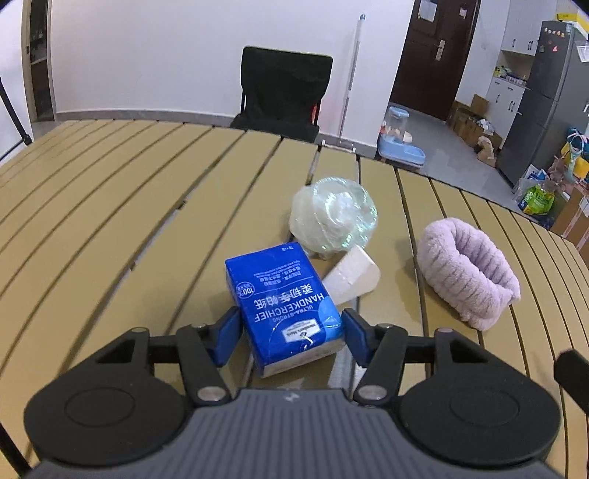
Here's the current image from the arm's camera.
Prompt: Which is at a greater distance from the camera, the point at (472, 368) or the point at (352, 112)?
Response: The point at (352, 112).

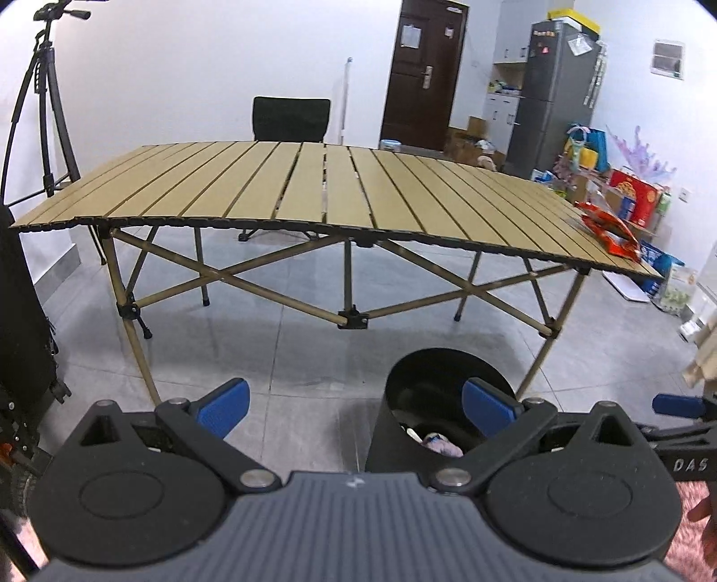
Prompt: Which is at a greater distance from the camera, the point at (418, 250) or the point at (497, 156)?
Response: The point at (497, 156).

